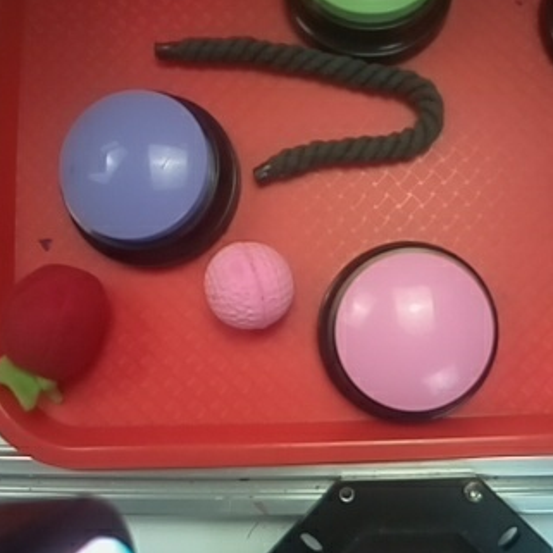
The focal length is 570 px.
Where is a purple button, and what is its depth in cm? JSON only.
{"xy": [136, 166], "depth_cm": 25.8}
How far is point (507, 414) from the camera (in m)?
0.289
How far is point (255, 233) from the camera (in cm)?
28.9
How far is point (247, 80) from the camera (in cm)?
29.2
